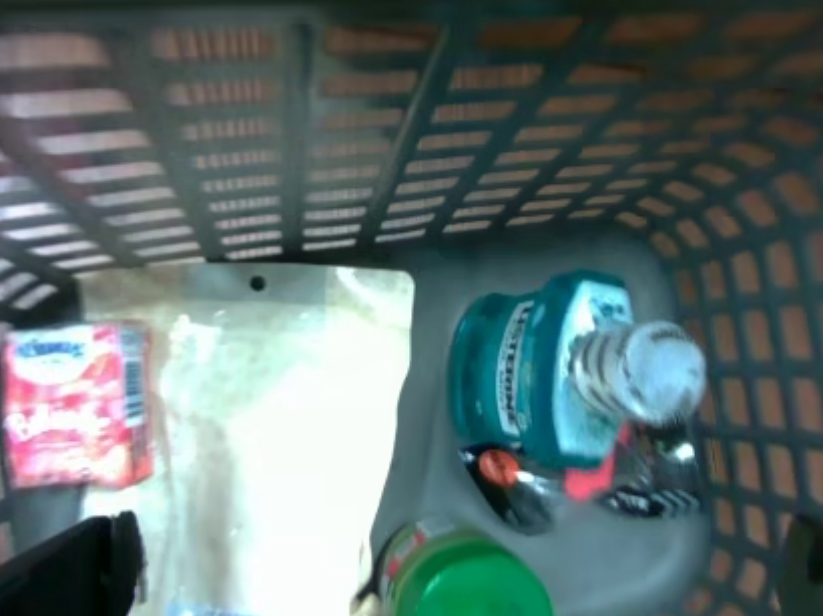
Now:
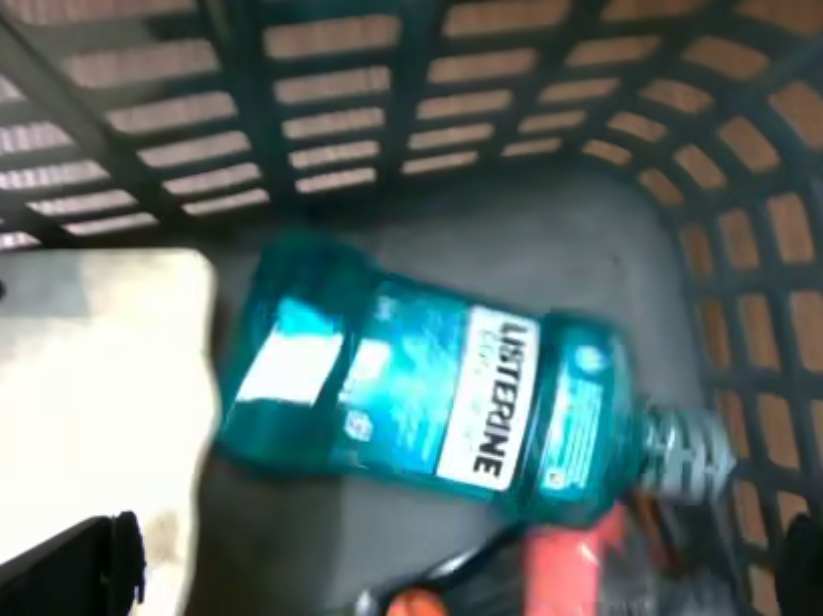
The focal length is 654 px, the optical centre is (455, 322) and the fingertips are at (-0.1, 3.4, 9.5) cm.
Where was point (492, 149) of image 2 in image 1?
[564, 213]
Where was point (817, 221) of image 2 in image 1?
[763, 269]
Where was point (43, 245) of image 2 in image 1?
[283, 256]
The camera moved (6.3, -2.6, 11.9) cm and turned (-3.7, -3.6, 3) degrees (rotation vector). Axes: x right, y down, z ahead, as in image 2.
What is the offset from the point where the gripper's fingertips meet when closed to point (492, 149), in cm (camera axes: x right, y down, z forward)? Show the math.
Same point in image 1: (564, 213)
Lens distortion: small
With the camera's turn undone = (564, 213) rotated by (3.7, 3.6, -3) degrees = (601, 161)
Disparity in x = 601 - 492 = 109 px
Pixels from centre = 601 - 455 = 146 px
Depth = (focal length × move right - pixels from centre × move ahead) / disparity = (654 × 6.3 - 146 × 11.9) / 109 = (4120.2 - 1737.4) / 109 = 2382.8 / 109 = 21.9 cm
Right of the camera = (x - centre x) × depth / focal length = (492 - 455) × 21.9 / 654 = 1.2 cm
Down from the camera = (y - centre y) × depth / focal length = (149 - 322) × 21.9 / 654 = -5.8 cm
From the fingertips = (right, down, depth) - fingertips = (1.2, -5.8, 21.9) - (-0.1, 3.4, 9.5) = (1.3, -9.2, 12.4) cm
Between the fingers? no
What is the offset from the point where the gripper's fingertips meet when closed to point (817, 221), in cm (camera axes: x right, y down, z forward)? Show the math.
Same point in image 1: (763, 269)
Lens distortion: small, but the shift is too small to rely on once the turn is undone
Depth by eye ≈ 18.9 cm
Right of the camera ≈ 10.6 cm
Down from the camera ≈ -3.0 cm
From the fingertips = (right, down, depth) - fingertips = (10.6, -3.0, 18.9) - (-0.1, 3.4, 9.5) = (10.7, -6.4, 9.4) cm
Between the fingers? no
